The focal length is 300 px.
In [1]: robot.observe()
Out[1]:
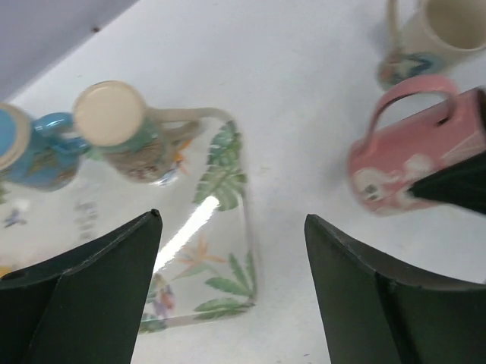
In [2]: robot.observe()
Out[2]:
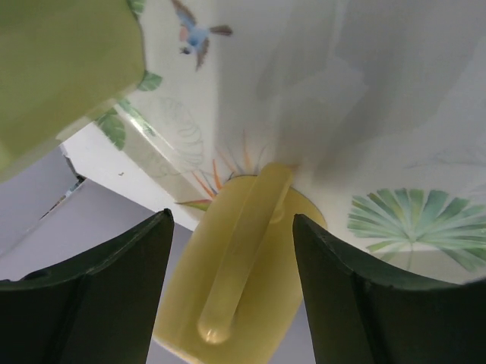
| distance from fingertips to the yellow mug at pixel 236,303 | 39 mm. |
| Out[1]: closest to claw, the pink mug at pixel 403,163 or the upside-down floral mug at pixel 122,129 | The pink mug. |
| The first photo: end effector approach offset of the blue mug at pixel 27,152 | 153 mm. |
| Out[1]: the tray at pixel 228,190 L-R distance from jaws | 17 mm to the left. |
